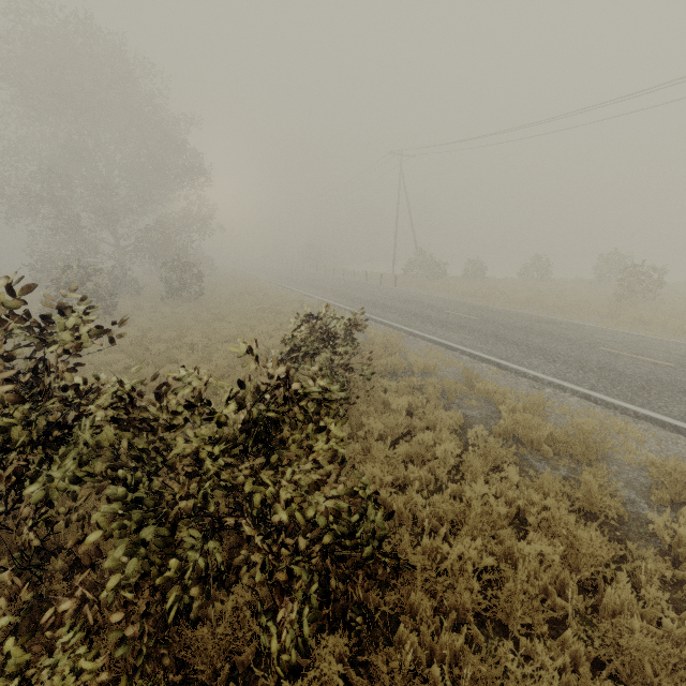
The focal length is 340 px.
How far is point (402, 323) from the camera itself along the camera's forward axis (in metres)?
15.9

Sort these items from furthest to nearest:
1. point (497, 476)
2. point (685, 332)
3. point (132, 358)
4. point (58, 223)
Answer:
point (58, 223) > point (685, 332) > point (132, 358) > point (497, 476)

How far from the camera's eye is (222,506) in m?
2.99

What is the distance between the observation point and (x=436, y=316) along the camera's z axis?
16688mm

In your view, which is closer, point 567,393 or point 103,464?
point 103,464

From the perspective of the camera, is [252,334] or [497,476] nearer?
[497,476]

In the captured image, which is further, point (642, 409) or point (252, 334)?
point (252, 334)

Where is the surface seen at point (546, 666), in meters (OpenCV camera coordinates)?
(2.00, 3.18, 3.37)

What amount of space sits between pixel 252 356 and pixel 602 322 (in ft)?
60.0

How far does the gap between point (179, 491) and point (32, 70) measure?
34.5 m

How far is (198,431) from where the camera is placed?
326 cm

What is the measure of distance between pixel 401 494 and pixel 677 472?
408 cm

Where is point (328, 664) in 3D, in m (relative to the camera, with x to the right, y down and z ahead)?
(-0.14, 3.05, 3.25)

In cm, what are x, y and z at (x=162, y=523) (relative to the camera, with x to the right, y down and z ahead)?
(-164, 164, 311)

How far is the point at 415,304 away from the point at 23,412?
18.1 metres

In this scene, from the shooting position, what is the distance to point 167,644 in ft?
10.6

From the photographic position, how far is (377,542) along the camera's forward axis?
336 cm

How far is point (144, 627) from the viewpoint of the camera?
2.97m

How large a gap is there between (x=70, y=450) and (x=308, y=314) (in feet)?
16.8

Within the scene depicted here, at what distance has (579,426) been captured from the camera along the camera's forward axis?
19.7 feet

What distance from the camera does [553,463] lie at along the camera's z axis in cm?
623

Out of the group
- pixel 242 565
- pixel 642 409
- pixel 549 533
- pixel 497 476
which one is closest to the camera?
pixel 242 565
